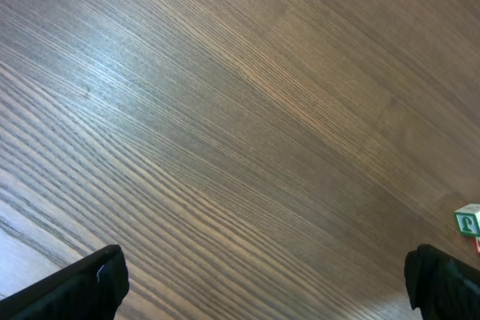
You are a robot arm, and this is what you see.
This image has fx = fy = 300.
**Question:** My fingers vs the airplane cube near (476, 220): how far apart, left to right? Give it in inches. Leave out the unit. Count right as positive.
**Answer:** +9.5

**Question:** Ignoring left-right and up-down, how far ahead of the fingers along the gripper's pointing direction is the airplane cube near (476, 220)? Give it in inches. Leave out the unit.
**Answer:** 8.1

